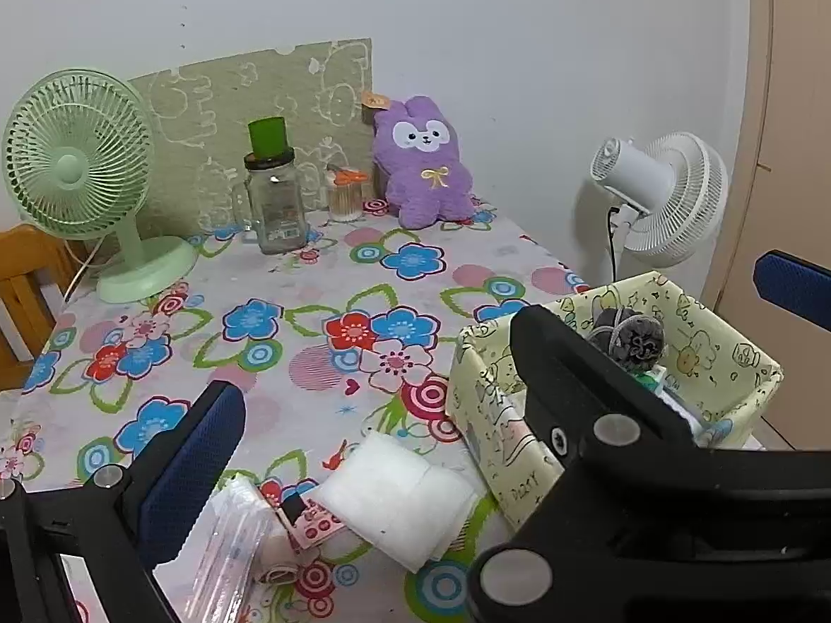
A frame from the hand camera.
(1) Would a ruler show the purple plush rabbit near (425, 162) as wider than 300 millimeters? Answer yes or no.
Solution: no
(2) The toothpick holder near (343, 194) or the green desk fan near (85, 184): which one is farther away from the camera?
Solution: toothpick holder
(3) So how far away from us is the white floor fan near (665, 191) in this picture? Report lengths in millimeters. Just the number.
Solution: 753
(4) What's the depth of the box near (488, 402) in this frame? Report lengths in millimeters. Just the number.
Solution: 246
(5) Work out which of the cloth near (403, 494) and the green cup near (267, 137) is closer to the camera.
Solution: cloth
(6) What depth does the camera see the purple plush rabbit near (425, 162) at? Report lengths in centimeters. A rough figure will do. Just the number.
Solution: 65
